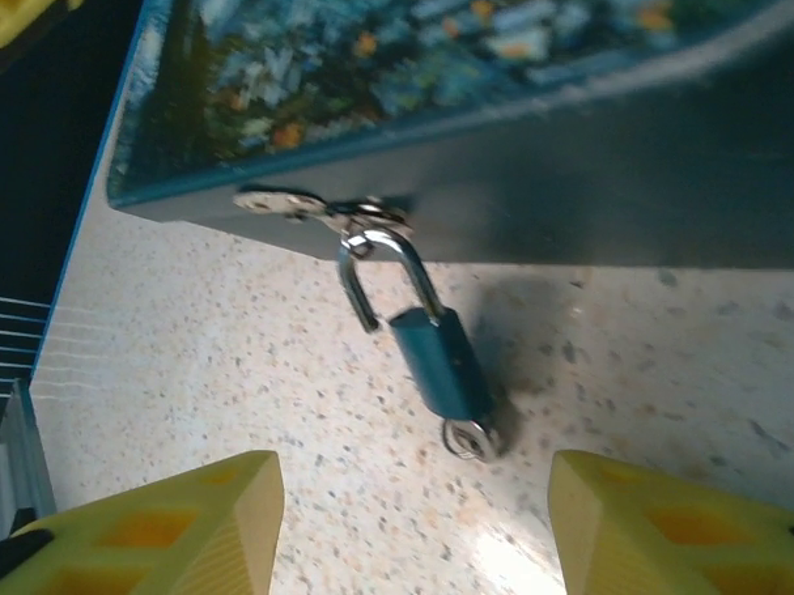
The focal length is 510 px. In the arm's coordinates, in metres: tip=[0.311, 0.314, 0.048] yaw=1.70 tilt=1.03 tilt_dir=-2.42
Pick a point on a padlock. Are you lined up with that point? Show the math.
Padlock: pixel (432, 347)
Where the gripper would land if lowered straight down: (526, 472)
Gap right in the image ≈ -0.004 m
Gap up in the image ≈ 0.027 m
Image right, in the arm's axes = (cos(yaw), sin(yaw)) = (cos(1.70), sin(1.70)) = (-0.129, 0.992)
Image up, in the arm's axes = (-sin(yaw), cos(yaw)) = (-0.992, -0.129)
Move = gap right × image right + gap up × image up = -0.004 × (-0.129, 0.992) + 0.027 × (-0.992, -0.129) = (-0.026, -0.007) m
Goal = tip + move = (0.311, 0.314) + (-0.026, -0.007) = (0.285, 0.307) m
Length of the move = √((-0.026)² + (-0.007)²) = 0.027 m
Lined up (within 0.02 m)? 0.027 ≥ 0.02, so no
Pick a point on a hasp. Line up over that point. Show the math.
Hasp: pixel (314, 207)
Where the gripper would land if lowered straight down: (526, 472)
Gap right in the image ≈ -0.001 m
Gap up in the image ≈ 0.047 m
Image right, in the arm's axes = (cos(yaw), sin(yaw)) = (cos(1.70), sin(1.70)) = (-0.129, 0.992)
Image up, in the arm's axes = (-sin(yaw), cos(yaw)) = (-0.992, -0.129)
Move = gap right × image right + gap up × image up = -0.001 × (-0.129, 0.992) + 0.047 × (-0.992, -0.129) = (-0.046, -0.007) m
Goal = tip + move = (0.311, 0.314) + (-0.046, -0.007) = (0.265, 0.307) m
Length of the move = √((-0.046)² + (-0.007)²) = 0.047 m
Lined up already (within 0.02 m)? 0.047 ≥ 0.02, so no
